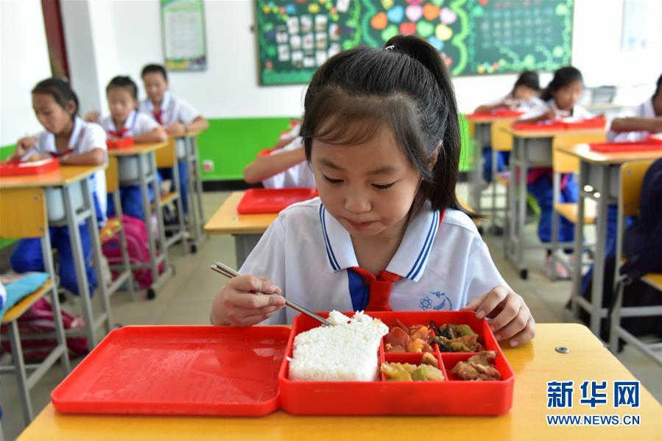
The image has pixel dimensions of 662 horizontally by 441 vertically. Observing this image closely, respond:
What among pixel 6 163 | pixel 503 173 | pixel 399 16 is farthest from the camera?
pixel 399 16

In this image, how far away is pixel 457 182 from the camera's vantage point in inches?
39.7

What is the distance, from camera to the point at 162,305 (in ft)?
9.96

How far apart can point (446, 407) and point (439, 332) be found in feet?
0.60

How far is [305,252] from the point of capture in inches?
42.5

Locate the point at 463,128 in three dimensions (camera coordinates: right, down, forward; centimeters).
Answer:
(25, -18, 104)

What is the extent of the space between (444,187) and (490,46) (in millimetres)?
5295

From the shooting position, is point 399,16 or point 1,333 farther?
point 399,16

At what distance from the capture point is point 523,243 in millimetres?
3396

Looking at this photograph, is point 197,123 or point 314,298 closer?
point 314,298

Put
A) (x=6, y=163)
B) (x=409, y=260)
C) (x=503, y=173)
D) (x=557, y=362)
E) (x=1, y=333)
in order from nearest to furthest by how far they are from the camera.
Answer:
(x=557, y=362) < (x=409, y=260) < (x=1, y=333) < (x=6, y=163) < (x=503, y=173)

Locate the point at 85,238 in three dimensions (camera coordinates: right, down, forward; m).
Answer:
(-1.21, 0.09, 2.69)

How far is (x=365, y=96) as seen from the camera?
822 mm

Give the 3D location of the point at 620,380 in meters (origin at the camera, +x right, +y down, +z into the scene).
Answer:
(0.36, 0.20, 0.68)

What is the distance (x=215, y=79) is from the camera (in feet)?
19.5

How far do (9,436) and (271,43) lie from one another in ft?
15.7

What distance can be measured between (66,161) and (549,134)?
104 inches

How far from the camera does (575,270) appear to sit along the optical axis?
2643 millimetres

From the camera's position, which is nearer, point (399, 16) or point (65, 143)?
point (65, 143)

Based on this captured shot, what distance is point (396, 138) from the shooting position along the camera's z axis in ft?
2.66

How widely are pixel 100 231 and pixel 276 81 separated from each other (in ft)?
11.6

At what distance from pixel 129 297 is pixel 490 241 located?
102 inches

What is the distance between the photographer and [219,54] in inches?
231
